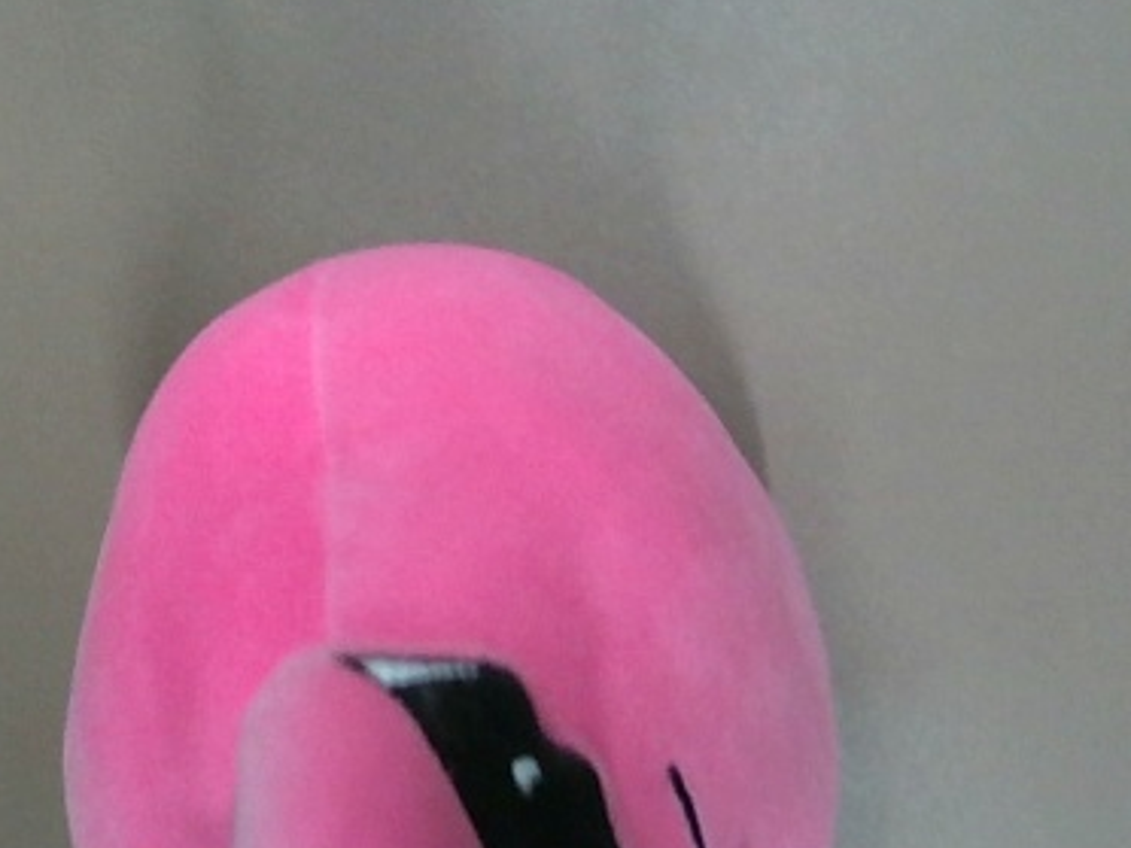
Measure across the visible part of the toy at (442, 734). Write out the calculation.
True size ~ 12.4 cm
Opposite edges: (68, 734), (834, 734)
Size in the image = 834 - 68 = 766 px
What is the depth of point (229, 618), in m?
0.166
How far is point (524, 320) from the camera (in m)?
0.183
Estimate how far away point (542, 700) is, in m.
0.162
